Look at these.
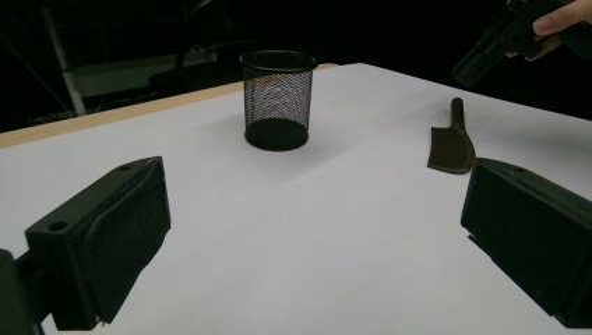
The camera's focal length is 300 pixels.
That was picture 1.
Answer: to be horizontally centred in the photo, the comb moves left.
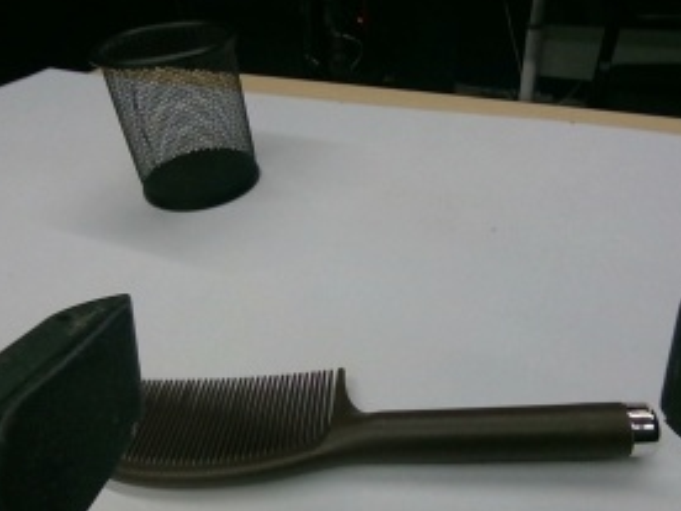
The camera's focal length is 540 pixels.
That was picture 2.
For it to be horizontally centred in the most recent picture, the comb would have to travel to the right.
